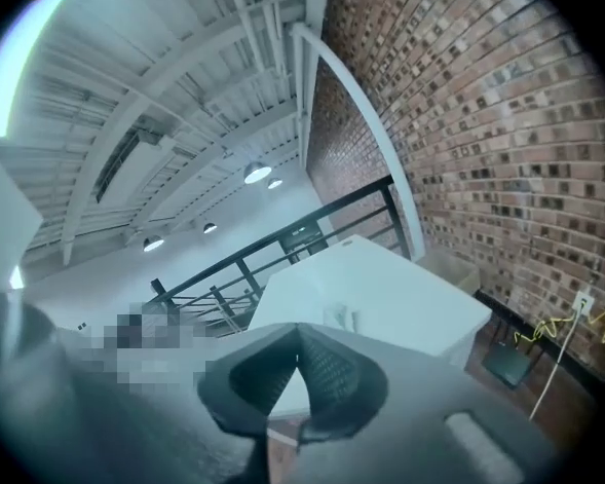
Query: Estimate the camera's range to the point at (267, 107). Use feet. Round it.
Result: 8
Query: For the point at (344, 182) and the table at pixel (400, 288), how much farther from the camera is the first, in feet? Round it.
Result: 8
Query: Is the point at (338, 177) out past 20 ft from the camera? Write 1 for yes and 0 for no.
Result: 0
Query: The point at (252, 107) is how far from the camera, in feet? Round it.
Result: 7
